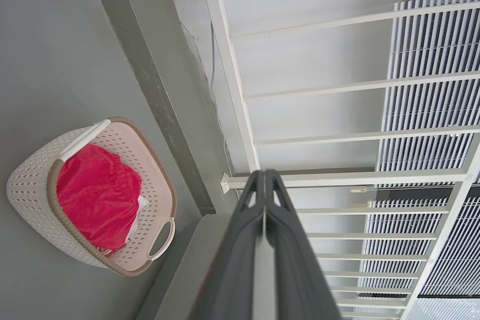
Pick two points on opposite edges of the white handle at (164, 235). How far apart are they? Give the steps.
Actual span ≈ 10.1 cm
Edge pixels: (151, 260), (174, 219)
Span in the image = √((174 - 151)² + (260 - 219)²) = 47 px
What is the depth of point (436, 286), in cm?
135.8
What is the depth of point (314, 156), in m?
1.11
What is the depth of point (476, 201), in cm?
97.1
